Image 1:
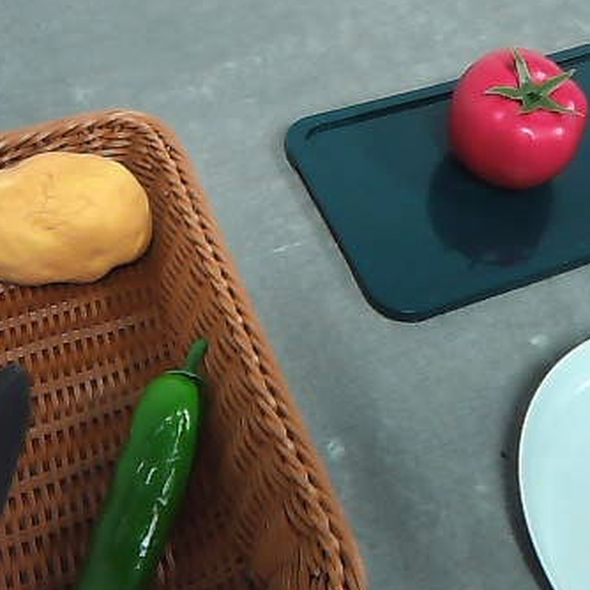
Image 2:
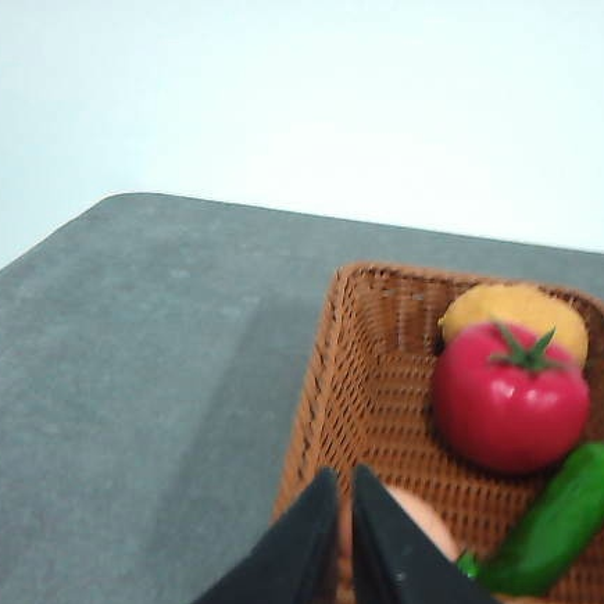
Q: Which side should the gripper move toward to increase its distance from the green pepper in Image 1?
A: Right
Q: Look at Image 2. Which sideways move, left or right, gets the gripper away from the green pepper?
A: Left
